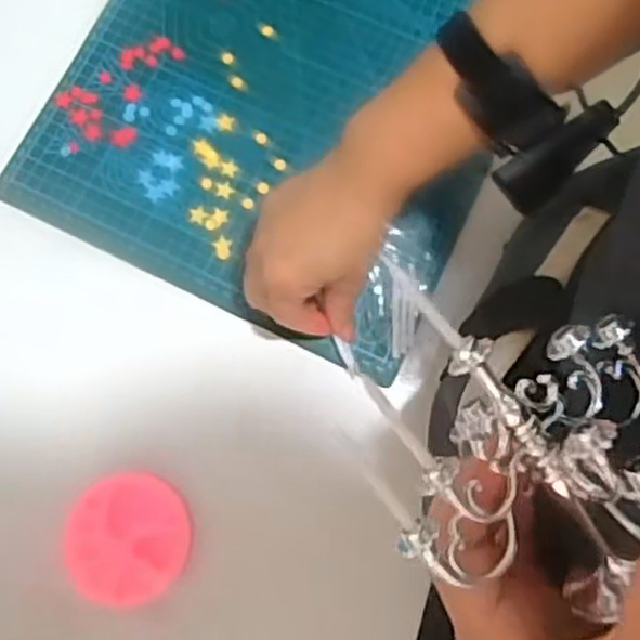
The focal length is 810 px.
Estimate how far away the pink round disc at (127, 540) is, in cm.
48.0
